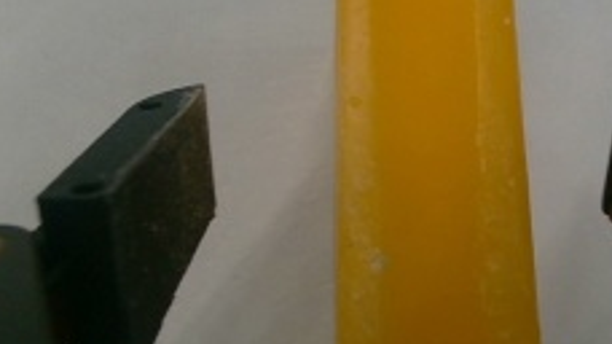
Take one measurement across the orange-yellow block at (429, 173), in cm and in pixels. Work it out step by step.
Real size ~ 2.8 cm
Edges: (339, 175), (524, 171)
Size in pixels = sqrt((524 - 339)**2 + (175 - 171)**2) = 185 px
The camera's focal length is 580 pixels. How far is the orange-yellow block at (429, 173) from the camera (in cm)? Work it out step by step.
Depth = focal length * real size / size in pixels = 580 * 2.8 / 185 = 8.8 cm
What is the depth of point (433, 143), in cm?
8.9
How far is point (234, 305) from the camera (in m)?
0.145
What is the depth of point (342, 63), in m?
0.095
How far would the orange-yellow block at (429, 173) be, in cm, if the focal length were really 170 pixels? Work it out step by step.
Depth = focal length * real size / size in pixels = 170 * 2.8 / 185 = 2.6 cm
